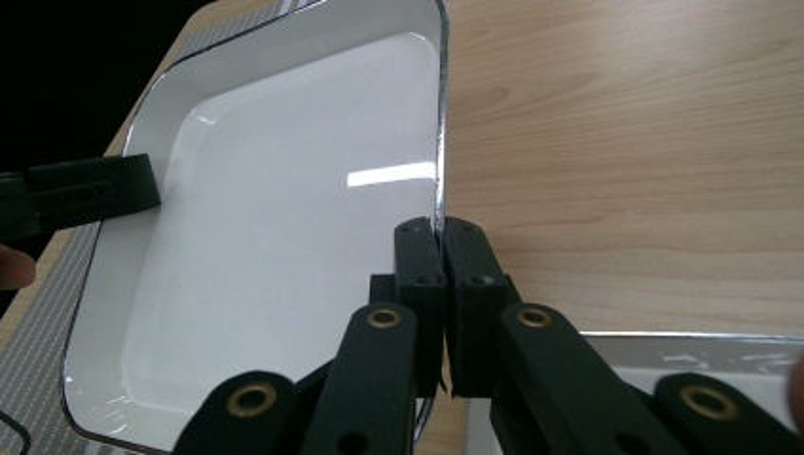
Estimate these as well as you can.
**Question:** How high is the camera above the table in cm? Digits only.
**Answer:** 18.6

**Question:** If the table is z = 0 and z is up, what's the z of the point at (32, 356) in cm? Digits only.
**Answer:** 0.0

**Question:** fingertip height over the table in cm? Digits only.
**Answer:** 9.1

